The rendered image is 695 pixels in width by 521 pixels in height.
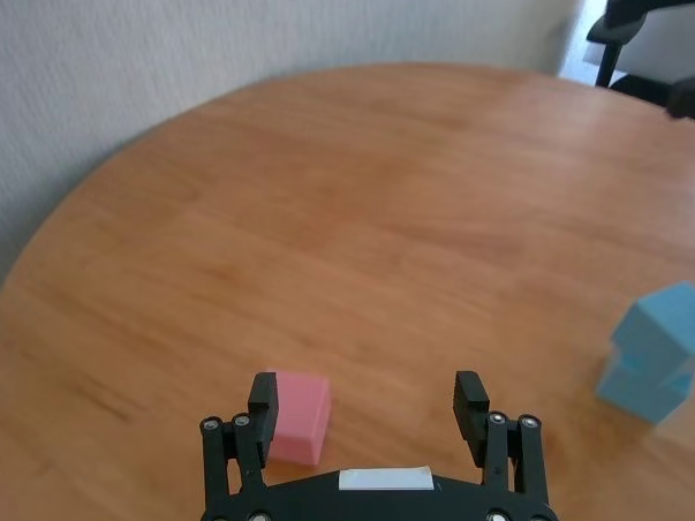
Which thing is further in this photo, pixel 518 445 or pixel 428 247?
pixel 428 247

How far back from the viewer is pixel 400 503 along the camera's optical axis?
10.6 cm

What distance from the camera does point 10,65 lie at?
1.080 ft

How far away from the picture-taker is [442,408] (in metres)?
0.23

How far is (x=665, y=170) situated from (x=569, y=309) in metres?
0.19

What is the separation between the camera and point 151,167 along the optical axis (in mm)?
386

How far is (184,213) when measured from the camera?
34.3 centimetres

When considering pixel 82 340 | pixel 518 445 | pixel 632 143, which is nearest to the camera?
pixel 518 445

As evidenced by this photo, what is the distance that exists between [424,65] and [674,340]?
0.42 m

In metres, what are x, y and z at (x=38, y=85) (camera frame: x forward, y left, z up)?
(0.348, 0.243, 0.137)

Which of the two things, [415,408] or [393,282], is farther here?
[393,282]

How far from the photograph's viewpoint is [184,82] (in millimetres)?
440

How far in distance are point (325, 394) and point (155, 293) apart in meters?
0.14

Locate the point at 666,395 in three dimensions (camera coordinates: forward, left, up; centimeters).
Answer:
(20.8, -14.7, -6.2)

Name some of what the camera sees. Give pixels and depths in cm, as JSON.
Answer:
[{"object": "pink block", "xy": [299, 415], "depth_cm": 19.6}]

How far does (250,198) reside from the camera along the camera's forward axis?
0.35m

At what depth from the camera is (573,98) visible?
458mm
